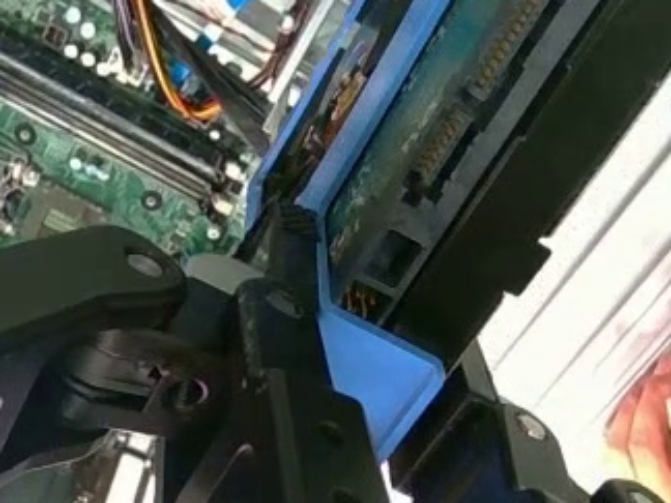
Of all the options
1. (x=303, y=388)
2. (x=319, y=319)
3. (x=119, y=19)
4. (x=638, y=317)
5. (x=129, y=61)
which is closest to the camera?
(x=303, y=388)

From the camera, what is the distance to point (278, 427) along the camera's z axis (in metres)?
0.09

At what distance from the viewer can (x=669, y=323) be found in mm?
519

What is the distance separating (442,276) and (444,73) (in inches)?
1.22

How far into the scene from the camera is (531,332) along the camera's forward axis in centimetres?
52.1

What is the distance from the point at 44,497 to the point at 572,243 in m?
0.34

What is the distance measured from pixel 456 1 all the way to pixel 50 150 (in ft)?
1.18

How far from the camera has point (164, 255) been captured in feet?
0.39

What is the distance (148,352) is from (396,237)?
4.3cm

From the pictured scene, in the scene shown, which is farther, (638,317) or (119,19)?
(638,317)

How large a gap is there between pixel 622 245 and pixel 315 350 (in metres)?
0.42

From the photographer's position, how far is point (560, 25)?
0.12 metres

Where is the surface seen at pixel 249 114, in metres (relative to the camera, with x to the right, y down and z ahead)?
(-0.039, -0.062, 0.380)

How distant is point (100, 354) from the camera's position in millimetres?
108

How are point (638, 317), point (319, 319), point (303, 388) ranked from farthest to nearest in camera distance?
point (638, 317) > point (319, 319) > point (303, 388)

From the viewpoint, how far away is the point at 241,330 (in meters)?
0.11

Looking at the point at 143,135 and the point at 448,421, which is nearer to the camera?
the point at 448,421

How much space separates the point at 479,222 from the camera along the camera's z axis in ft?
0.41

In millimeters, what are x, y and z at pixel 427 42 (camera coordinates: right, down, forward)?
(15, -35, 143)

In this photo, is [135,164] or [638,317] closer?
[135,164]

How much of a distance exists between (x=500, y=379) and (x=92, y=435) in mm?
450

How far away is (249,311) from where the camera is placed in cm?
11.6

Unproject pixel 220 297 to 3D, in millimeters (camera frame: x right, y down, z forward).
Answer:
(-17, 7, 124)
